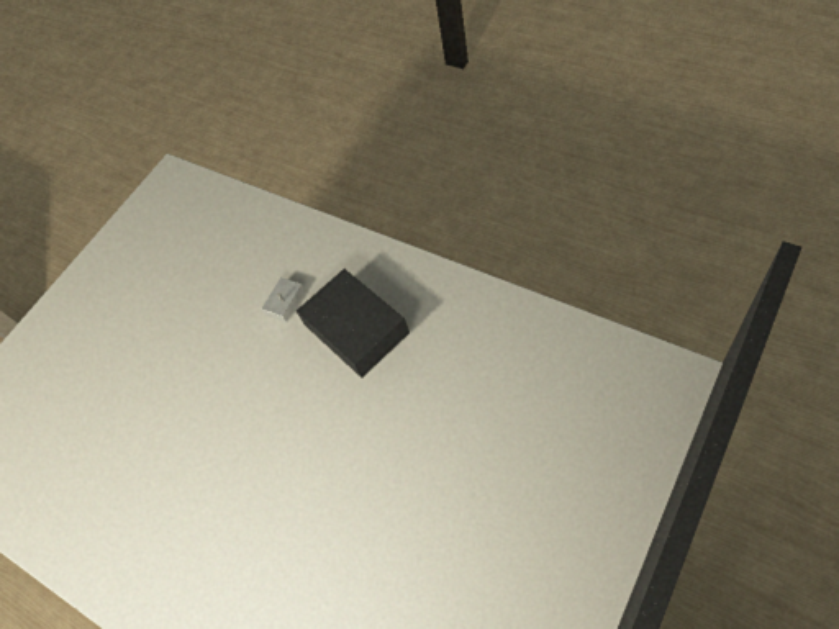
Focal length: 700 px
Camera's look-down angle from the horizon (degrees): 59 degrees
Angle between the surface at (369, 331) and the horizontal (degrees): 0 degrees
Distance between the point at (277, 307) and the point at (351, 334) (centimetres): 16 centimeters
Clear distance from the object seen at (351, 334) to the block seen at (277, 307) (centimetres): 3 centimeters
